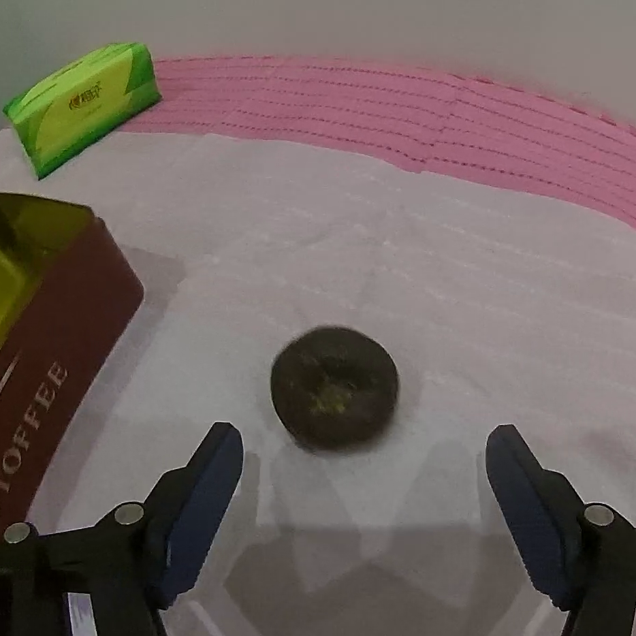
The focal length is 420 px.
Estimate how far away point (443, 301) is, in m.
0.177
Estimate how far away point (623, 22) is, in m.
0.208
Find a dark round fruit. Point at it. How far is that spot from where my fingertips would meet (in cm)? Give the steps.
Where the fingertips would meet: pixel (366, 434), depth ≈ 12.9 cm
Dark round fruit: pixel (332, 381), depth ≈ 13.7 cm
Forward = object depth − fingertip depth = 13.7 − 12.9 = 0.8 cm
Right of the fingertips ≈ -1.1 cm
Down from the fingertips ≈ -1.6 cm
Distance = √(forward² + right² + down²) = √(0.8² + (-1.1)² + (-1.6)²) = 2.1 cm
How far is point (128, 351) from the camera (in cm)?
16.8
